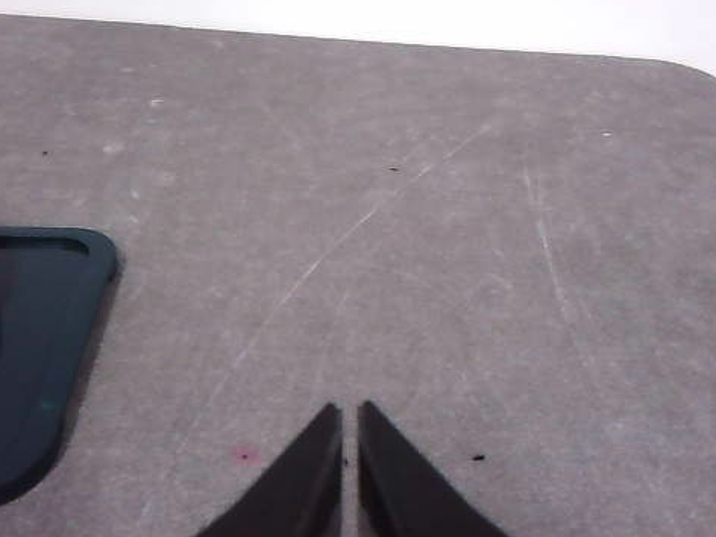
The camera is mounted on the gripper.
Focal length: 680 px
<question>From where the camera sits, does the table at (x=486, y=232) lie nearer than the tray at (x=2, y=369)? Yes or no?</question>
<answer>No.</answer>
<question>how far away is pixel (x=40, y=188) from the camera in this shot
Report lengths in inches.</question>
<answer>The depth of pixel (x=40, y=188) is 15 in.</answer>
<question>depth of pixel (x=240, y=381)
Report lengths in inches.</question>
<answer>Relative to the camera, pixel (x=240, y=381) sits at a depth of 11 in.</answer>
